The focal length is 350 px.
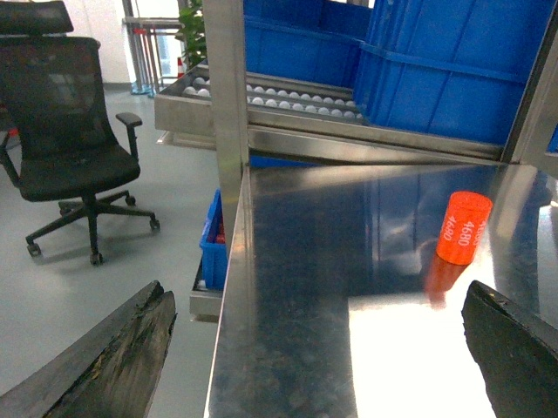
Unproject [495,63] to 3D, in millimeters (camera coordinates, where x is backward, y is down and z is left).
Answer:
(-732, -324, -441)

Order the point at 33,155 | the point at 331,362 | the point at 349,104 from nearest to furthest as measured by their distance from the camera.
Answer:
the point at 331,362 < the point at 349,104 < the point at 33,155

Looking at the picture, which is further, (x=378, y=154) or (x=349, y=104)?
(x=349, y=104)

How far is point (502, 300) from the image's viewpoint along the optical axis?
8.8 cm

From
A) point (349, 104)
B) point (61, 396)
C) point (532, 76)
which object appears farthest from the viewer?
point (349, 104)

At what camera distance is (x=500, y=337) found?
0.083 m

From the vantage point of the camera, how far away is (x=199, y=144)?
76.5cm

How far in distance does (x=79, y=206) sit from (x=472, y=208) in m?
1.979

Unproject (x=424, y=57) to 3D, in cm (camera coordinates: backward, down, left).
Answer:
(-73.2, -33.6, -29.0)

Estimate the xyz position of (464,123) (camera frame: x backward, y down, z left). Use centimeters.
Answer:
(-80.2, -21.5, -40.9)

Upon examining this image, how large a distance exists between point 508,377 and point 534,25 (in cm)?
86.1

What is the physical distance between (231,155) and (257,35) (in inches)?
24.04

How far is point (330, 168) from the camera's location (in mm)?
722

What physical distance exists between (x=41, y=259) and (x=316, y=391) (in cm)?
192.2

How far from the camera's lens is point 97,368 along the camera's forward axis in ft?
0.223

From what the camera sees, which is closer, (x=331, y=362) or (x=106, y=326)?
(x=106, y=326)

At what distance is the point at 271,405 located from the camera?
288 millimetres

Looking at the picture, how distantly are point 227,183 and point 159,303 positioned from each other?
668 millimetres

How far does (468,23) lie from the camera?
2.293ft

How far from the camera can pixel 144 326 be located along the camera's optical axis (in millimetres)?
84

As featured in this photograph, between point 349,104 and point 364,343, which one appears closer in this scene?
point 364,343

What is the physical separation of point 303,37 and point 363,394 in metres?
1.111

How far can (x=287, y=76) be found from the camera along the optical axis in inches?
47.04
